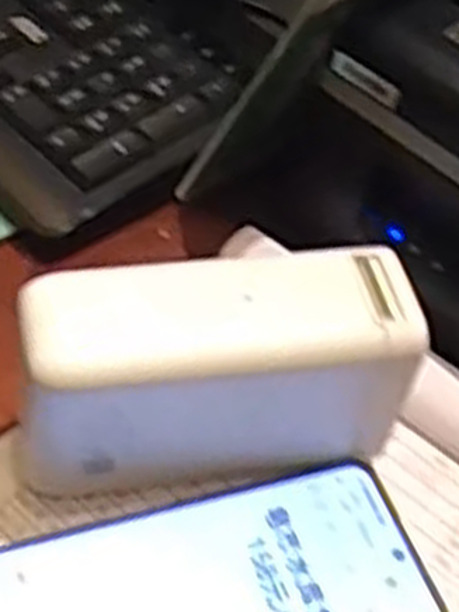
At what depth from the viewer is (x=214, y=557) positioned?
0.387 meters

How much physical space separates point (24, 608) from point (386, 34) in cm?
24.4

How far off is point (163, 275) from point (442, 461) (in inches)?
5.43

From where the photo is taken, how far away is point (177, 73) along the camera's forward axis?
0.534m

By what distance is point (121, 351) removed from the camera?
0.354m

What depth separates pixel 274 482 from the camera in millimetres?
409

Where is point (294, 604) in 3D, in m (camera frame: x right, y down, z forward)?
(0.020, 0.096, 0.382)

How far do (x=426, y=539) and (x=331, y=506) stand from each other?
3.6 cm

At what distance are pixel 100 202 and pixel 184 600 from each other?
0.181m

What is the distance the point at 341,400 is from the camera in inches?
15.23

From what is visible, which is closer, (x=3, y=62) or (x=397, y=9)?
(x=397, y=9)

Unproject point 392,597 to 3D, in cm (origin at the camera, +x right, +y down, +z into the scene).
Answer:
(5.3, 9.5, 38.7)

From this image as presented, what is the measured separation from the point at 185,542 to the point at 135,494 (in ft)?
0.098

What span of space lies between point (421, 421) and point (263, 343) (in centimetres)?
10.1

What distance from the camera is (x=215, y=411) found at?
14.83 inches

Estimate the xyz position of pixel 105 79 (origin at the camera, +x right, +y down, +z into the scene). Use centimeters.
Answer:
(-5.9, -10.9, 52.9)

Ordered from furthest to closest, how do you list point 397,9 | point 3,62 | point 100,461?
1. point 3,62
2. point 397,9
3. point 100,461

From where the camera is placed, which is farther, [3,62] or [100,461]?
[3,62]

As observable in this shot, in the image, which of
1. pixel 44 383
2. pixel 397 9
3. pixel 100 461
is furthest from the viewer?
pixel 397 9

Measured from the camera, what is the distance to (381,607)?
0.384 metres

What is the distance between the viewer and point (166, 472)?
1.326 ft

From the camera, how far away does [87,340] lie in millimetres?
354
